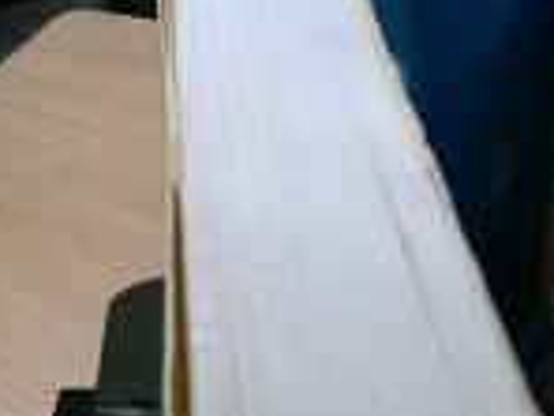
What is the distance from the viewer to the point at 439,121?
263mm

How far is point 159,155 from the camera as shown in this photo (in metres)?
0.583

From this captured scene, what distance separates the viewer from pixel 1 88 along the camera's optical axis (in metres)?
0.701

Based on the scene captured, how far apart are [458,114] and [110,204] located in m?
0.332

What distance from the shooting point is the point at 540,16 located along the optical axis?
0.298 m

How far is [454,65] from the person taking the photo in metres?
0.259

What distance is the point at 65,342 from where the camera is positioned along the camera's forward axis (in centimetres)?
47.1

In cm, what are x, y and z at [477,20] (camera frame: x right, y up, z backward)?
(5.9, 5.6, -26.2)

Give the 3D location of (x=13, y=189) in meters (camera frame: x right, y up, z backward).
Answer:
(-0.197, 0.014, -0.591)

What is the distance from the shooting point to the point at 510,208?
33.3 cm

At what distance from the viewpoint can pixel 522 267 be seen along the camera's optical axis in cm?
36.6

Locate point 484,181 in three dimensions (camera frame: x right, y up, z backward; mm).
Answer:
(73, 9, -305)

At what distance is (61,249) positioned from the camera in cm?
53.2
